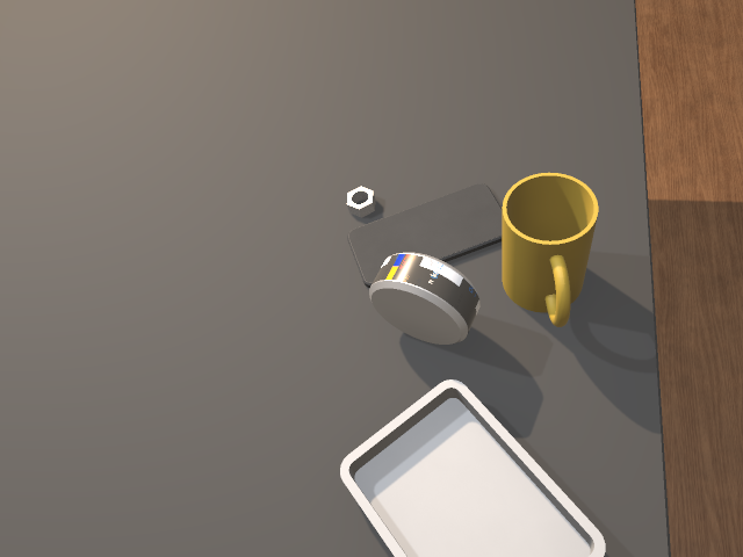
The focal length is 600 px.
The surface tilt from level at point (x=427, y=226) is 0 degrees.
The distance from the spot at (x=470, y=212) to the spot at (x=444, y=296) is 15.0 centimeters.
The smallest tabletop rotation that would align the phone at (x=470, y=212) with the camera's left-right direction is 18 degrees.
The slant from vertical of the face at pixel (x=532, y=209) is 0 degrees.
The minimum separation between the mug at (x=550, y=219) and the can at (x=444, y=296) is 3.5 centimeters.
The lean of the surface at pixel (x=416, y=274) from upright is 90 degrees.
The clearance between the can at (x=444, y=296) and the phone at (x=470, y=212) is 2.3 centimeters.
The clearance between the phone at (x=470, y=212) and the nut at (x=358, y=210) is 1.5 centimeters.
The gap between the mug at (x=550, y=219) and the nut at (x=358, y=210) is 14.2 centimeters.
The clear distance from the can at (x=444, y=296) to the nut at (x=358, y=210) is 10.2 centimeters.
